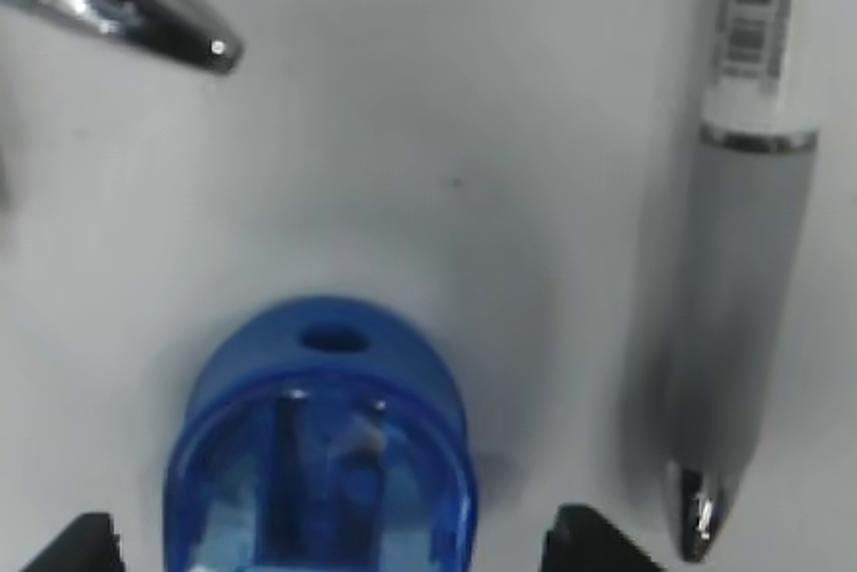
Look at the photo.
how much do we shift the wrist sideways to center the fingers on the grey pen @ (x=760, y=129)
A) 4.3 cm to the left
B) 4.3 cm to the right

B)

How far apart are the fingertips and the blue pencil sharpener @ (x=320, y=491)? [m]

0.011 m.

